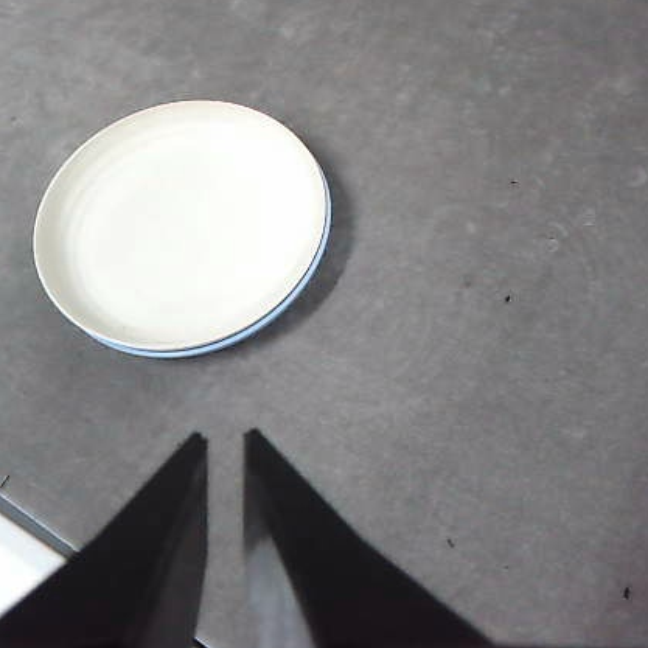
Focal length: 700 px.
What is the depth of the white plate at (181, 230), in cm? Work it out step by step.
Real span ≈ 19.4 cm
Edges: (83, 326), (283, 126)
Span in pixels = √((283 - 83)² + (326 - 126)²) = 283 px
Distance from the camera = focal length × real span / span in pixels = 700 × 19.4 / 283 = 48.0 cm
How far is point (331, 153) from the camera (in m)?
0.508
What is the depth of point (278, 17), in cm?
59.3
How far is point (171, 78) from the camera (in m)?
0.589
